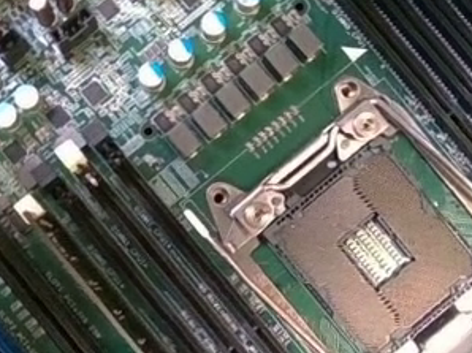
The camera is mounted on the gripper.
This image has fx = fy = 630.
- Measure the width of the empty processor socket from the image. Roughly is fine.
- 6 cm
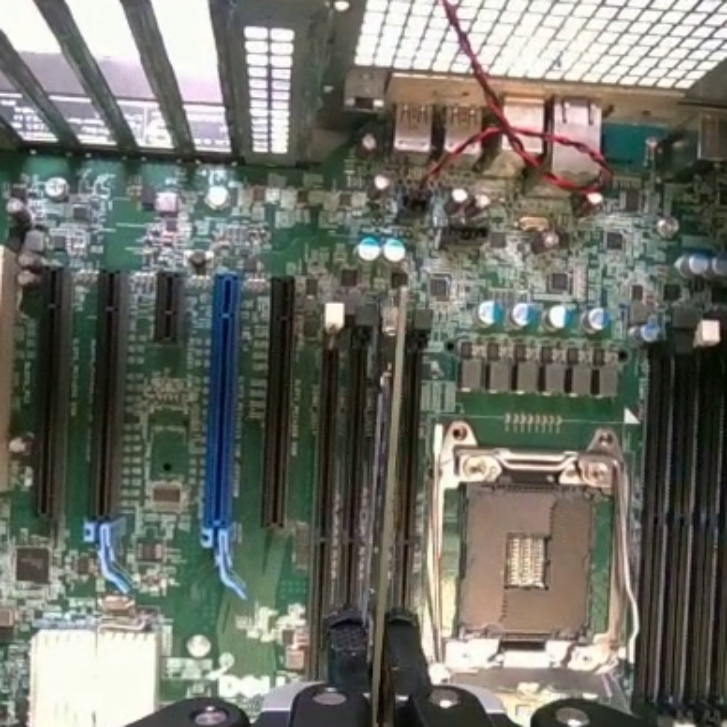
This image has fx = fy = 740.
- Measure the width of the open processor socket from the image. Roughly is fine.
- 8 cm
